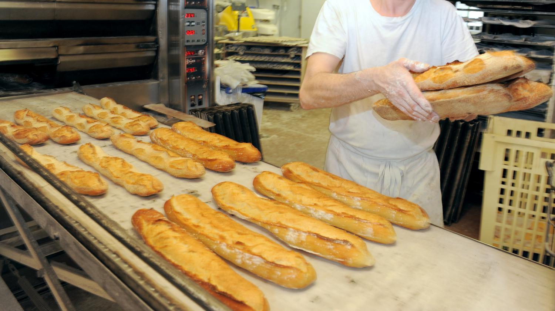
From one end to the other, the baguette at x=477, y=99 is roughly 0.48 m.
